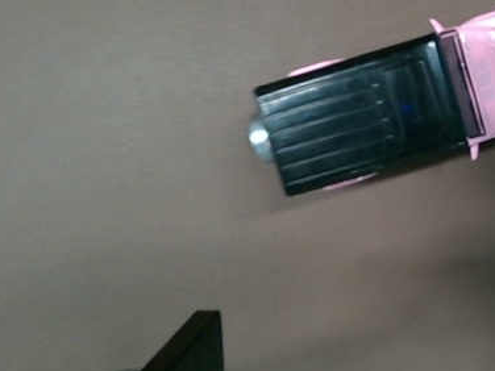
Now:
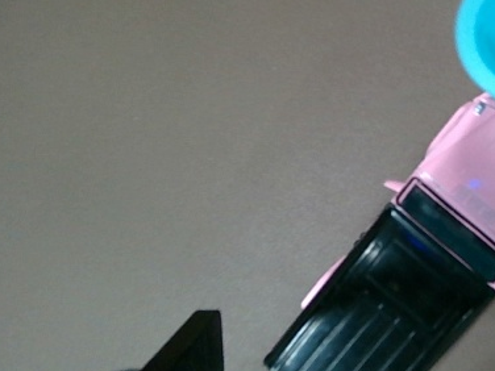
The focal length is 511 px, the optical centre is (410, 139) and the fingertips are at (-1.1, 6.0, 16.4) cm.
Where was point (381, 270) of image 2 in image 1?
[398, 76]
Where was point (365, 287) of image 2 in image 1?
[377, 81]
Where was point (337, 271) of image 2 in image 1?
[359, 57]
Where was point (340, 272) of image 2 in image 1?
[363, 59]
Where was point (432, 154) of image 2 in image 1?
[474, 24]
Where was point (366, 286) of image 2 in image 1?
[379, 80]
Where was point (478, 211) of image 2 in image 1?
[484, 86]
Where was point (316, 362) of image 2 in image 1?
[299, 114]
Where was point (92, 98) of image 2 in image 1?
out of view
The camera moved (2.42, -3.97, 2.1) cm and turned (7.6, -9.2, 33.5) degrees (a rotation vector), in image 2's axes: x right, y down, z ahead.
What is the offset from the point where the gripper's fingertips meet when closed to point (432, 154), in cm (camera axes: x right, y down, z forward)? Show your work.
In image 1: (474, 24)
Lens distortion: small
Corrected for the turn = (474, 24) rotated by (-7.6, 9.2, -33.5) degrees = (497, 49)
Disparity in y = 49 - 154 = -105 px
Pixels from centre = 49 - 139 = -90 px
Depth = (focal length * move down - pixels from centre * move ahead) / disparity = (511 * (-3.97) - (-90) * 2.1) / (-105) = (-2028.67 - (-189)) / (-105) = -1839.67 / (-105) = 17.5 cm
Right of the camera = (x - centre x) * depth / focal length = (432 - 410) * 17.5 / 511 = 0.8 cm
Down from the camera = (y - centre y) * depth / focal length = (154 - 139) * 17.5 / 511 = 0.5 cm
Offset = (right, down, depth) - fingertips = (0.8, 0.5, 17.5) - (-1.1, 6.0, 16.4) = (1.9, -5.5, 1.1) cm
Between the fingers? no
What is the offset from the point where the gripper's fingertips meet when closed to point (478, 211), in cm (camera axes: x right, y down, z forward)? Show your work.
In image 1: (484, 86)
Lens distortion: small
Corrected for the turn = (484, 86) rotated by (-7.6, 9.2, -33.5) degrees = (541, 93)
Disparity in y = 93 - 211 = -118 px
Pixels from centre = 93 - 139 = -46 px
Depth = (focal length * move down - pixels from centre * move ahead) / disparity = (511 * (-3.97) - (-46) * 2.1) / (-118) = (-2028.67 - (-96.6)) / (-118) = -1932.07 / (-118) = 16.4 cm
Right of the camera = (x - centre x) * depth / focal length = (478 - 410) * 16.4 / 511 = 2.2 cm
Down from the camera = (y - centre y) * depth / focal length = (211 - 139) * 16.4 / 511 = 2.3 cm
Offset = (right, down, depth) - fingertips = (2.2, 2.3, 16.4) - (-1.1, 6.0, 16.4) = (3.3, -3.7, 0.0) cm
Between the fingers? no
